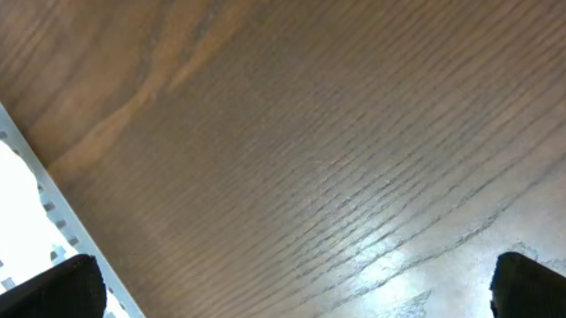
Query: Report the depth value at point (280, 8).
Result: Roughly 21.0cm from the viewpoint.
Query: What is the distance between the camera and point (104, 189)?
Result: 27.2cm, roughly.
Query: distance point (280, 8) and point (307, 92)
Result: Straight line: 4.6cm.
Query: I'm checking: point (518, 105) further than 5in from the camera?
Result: yes
